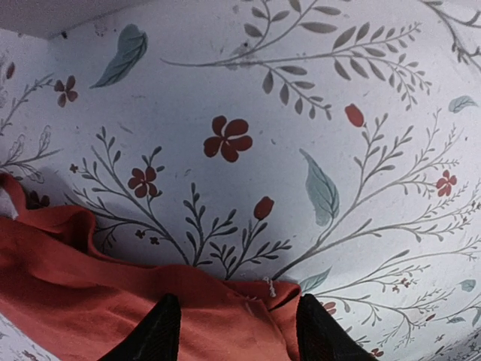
claw tip to the red fabric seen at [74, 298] distance: 7 cm.
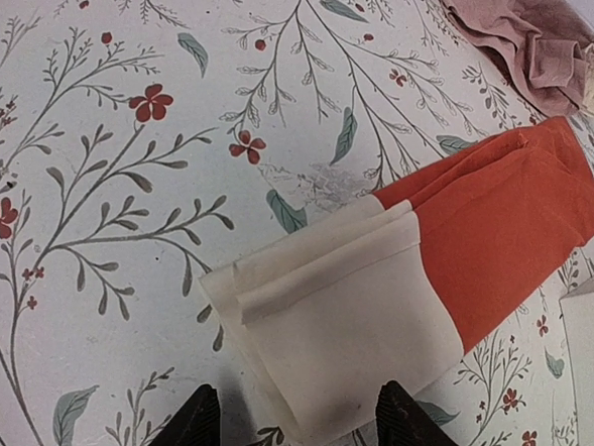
claw tip to the red fabric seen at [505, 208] distance: 13 cm.
